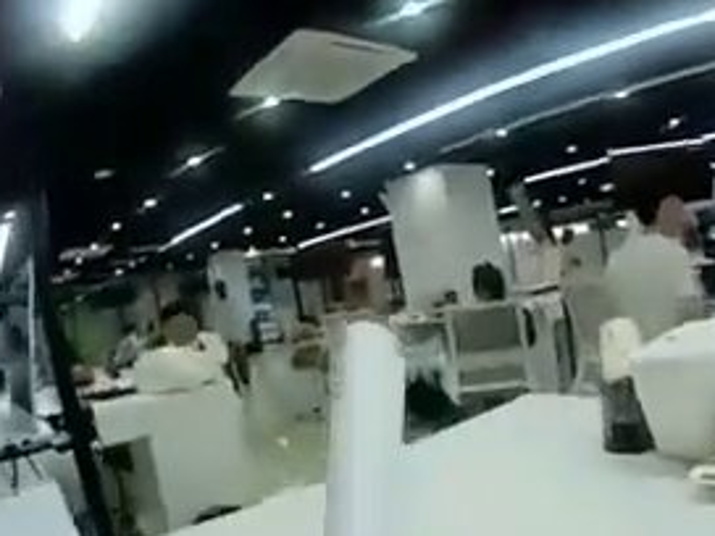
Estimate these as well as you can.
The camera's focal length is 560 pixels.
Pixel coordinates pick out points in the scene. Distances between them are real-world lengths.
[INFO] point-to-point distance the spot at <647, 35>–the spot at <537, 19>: 88 centimeters
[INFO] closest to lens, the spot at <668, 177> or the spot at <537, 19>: the spot at <668, 177>
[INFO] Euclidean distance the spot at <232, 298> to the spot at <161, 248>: 86 centimeters
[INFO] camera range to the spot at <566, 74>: 423 centimeters
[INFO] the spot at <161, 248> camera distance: 512 centimeters
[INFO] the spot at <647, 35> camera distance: 330 centimeters
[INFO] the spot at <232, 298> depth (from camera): 517 centimeters
